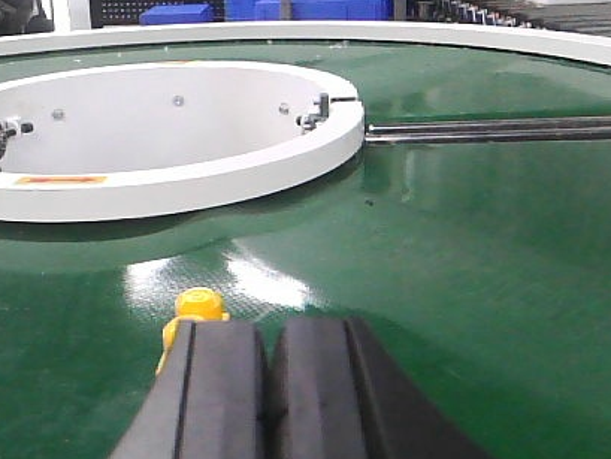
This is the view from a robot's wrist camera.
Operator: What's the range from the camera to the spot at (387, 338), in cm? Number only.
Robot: 48.0
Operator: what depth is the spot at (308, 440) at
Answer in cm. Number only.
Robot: 9.2
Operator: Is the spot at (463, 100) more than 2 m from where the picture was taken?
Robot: no
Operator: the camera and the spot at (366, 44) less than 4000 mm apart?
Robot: yes
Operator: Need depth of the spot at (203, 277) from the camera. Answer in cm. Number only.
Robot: 56.7
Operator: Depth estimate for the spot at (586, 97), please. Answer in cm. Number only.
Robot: 107.3
